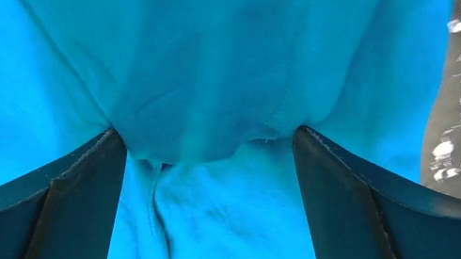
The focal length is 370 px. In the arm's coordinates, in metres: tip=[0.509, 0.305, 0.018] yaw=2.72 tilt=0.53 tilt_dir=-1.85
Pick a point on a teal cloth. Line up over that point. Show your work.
Teal cloth: at (204, 7)
Where the gripper would land: (209, 134)
Error right in the image ~ -0.001 m
Error up in the image ~ 0.051 m
Image right, in the arm's axes = (cos(yaw), sin(yaw)) = (cos(2.72), sin(2.72)) = (-0.912, 0.409)
Image up, in the arm's axes = (-sin(yaw), cos(yaw)) = (-0.409, -0.912)
Move = error right * image right + error up * image up = -0.001 * (-0.912, 0.409) + 0.051 * (-0.409, -0.912) = (-0.020, -0.047) m
Target = tip + move = (0.509, 0.305) + (-0.020, -0.047) = (0.489, 0.258) m
Distance to move = sqrt((-0.020)**2 + (-0.047)**2) = 0.051 m
Lined up before moving (within 0.02 m)? 0.051 >= 0.02, so no
